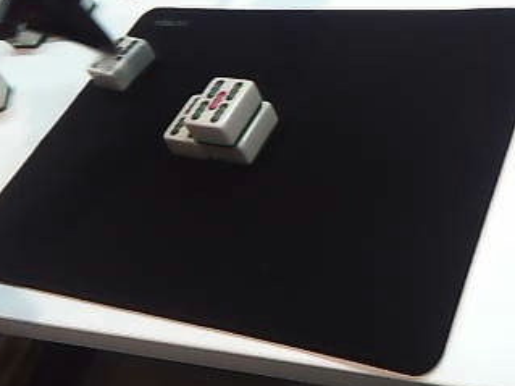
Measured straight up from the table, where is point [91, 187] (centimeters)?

0.0

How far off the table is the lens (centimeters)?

33.3

